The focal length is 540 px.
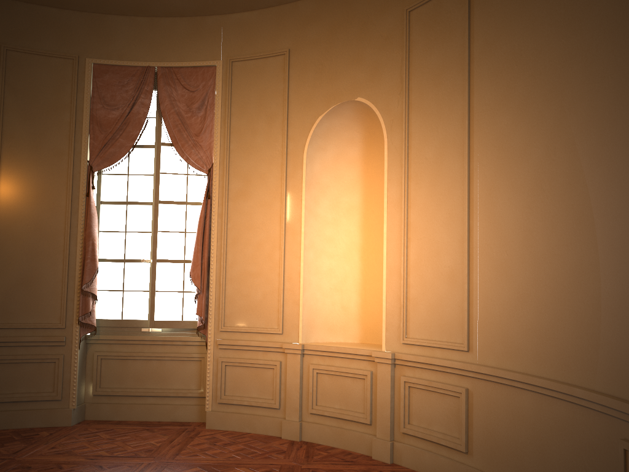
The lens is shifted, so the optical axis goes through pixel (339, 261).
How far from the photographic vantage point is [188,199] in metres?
5.81

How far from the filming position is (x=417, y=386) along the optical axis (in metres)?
4.28

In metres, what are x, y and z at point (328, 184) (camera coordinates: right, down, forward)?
(-0.11, -0.76, 5.42)

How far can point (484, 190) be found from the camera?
12.5 ft

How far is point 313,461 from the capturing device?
14.5 ft

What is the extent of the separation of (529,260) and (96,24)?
5059 mm

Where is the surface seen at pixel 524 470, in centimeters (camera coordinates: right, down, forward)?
(114, 129, 335)

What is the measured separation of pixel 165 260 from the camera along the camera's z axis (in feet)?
18.8

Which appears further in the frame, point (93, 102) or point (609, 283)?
point (93, 102)

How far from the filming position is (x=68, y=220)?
553cm

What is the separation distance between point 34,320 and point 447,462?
13.7 ft

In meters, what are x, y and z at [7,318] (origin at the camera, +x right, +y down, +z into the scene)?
(-3.26, 0.56, 5.34)

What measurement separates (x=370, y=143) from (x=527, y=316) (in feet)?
8.62

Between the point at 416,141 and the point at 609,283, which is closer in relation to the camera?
the point at 609,283

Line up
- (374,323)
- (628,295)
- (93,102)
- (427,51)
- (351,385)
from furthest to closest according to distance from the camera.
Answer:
(93,102)
(374,323)
(351,385)
(427,51)
(628,295)

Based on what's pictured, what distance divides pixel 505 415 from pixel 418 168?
2.01 meters

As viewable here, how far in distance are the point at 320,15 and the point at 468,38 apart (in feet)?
6.06

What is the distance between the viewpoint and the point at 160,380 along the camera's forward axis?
18.9 feet

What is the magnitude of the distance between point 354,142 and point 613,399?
356cm

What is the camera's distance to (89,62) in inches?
224

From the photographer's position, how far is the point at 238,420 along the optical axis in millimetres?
5332

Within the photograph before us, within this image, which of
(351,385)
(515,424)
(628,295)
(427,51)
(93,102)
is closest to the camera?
(628,295)

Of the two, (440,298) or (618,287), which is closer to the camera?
(618,287)
